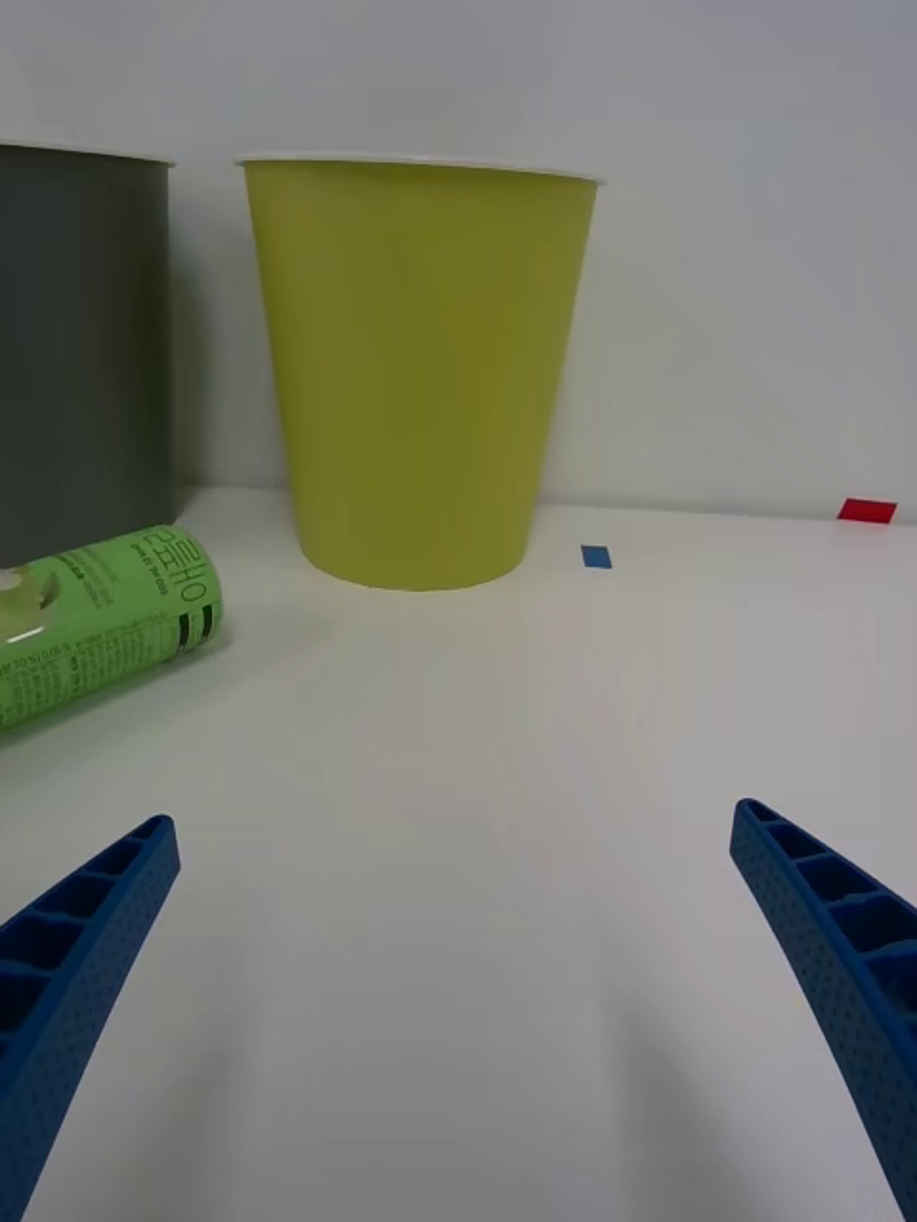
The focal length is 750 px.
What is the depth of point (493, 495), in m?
0.448
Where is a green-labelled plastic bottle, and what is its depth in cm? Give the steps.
Location: (96, 623)
Opposite edges: (79, 549), (117, 683)
Apparent span = √((117 - 79)² + (683 - 549)²) = 139 px
Actual span ≈ 6.2 cm
Depth = focal length × actual span / apparent span = 750 × 6.2 / 139 = 33.5 cm
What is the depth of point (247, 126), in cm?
49.3
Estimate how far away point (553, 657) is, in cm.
40.2
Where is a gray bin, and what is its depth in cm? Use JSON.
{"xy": [77, 344], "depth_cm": 41.5}
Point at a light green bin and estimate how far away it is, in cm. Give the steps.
Location: (421, 363)
Opposite edges: (393, 589), (420, 164)
Apparent span = √((420 - 393)² + (589 - 164)²) = 426 px
Actual span ≈ 22.8 cm
Depth = focal length × actual span / apparent span = 750 × 22.8 / 426 = 40.1 cm
